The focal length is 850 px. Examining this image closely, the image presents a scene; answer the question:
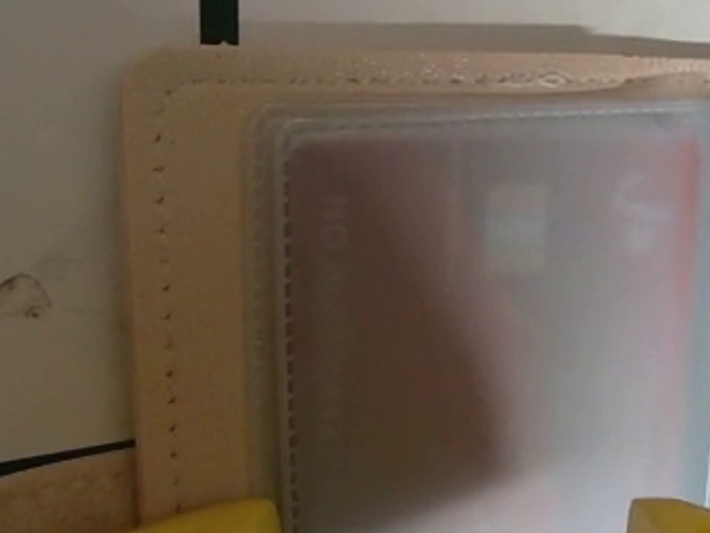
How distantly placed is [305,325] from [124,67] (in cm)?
3.1

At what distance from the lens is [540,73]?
9.7 cm

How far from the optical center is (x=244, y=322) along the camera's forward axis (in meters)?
0.089

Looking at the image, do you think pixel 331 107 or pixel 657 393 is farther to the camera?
pixel 657 393

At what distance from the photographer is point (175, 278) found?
8.6cm

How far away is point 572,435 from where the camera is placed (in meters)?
0.107

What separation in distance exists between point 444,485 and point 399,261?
2.9 cm

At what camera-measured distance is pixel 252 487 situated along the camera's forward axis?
0.306ft

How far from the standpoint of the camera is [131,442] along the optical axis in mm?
91

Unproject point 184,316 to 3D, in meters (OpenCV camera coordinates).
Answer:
(-0.017, 0.005, 0.087)

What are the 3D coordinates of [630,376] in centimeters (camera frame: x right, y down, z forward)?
(3.6, 1.4, 10.8)

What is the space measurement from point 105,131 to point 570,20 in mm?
55

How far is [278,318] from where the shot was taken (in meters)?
0.090

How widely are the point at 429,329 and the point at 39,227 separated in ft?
0.137

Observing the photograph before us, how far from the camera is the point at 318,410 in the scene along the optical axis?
0.093m

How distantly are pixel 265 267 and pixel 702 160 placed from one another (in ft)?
0.193

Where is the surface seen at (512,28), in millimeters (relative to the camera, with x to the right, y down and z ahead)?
(19, -28, 97)

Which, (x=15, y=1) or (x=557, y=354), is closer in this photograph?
(x=15, y=1)

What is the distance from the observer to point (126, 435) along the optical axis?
0.298 ft

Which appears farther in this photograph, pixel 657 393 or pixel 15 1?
pixel 657 393

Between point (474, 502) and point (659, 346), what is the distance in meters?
0.032
